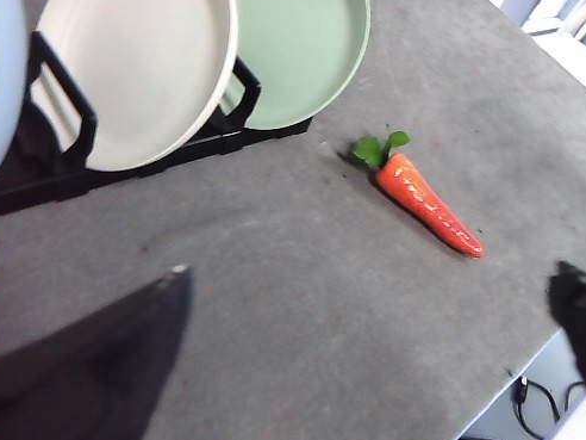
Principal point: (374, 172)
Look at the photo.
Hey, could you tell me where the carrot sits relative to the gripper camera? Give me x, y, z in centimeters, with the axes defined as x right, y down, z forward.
(2.5, 0.5, 55.6)
